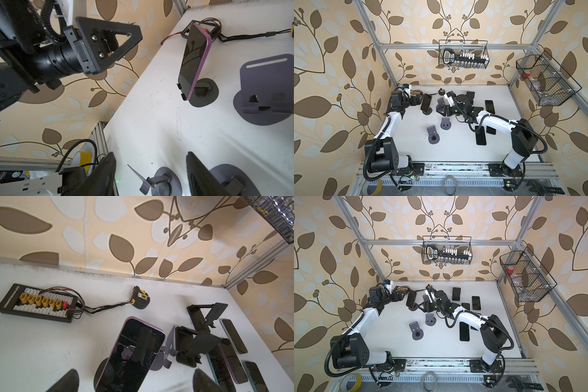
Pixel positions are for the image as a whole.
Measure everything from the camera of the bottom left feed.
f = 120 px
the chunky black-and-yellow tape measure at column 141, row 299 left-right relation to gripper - Right.
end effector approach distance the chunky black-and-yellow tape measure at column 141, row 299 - 12.0 inches.
